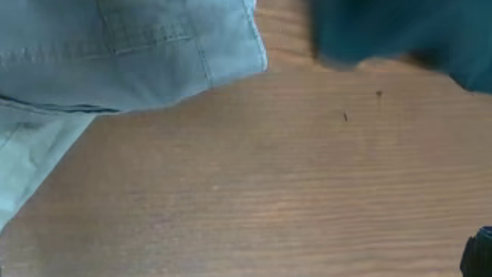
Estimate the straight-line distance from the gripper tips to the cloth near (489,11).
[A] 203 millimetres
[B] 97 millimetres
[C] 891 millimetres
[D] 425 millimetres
[D]
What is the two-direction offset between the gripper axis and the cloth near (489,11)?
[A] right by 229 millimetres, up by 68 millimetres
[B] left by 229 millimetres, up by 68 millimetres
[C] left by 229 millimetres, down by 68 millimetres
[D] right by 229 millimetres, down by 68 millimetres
[D]
